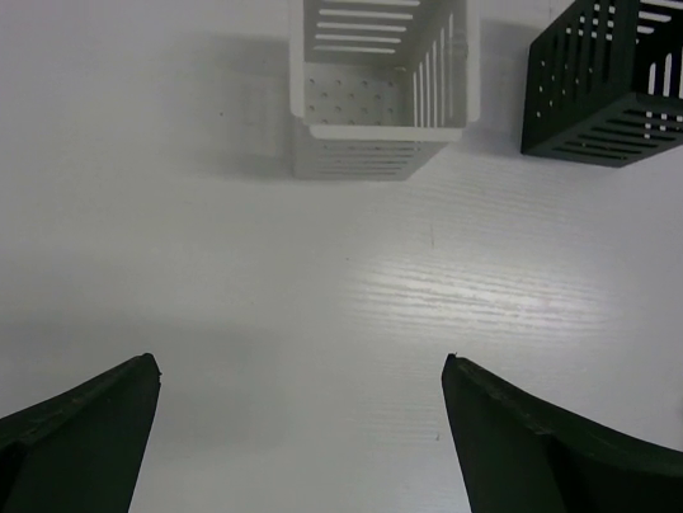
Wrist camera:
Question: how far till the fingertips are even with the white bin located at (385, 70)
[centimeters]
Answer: 24.0

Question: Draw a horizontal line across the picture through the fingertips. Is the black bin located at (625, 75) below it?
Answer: no

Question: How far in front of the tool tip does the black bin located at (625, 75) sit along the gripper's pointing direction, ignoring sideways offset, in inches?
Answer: 5.8

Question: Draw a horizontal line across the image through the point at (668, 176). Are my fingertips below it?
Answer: yes

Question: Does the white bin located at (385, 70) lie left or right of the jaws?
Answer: right

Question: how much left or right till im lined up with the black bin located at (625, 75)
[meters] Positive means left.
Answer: -0.151

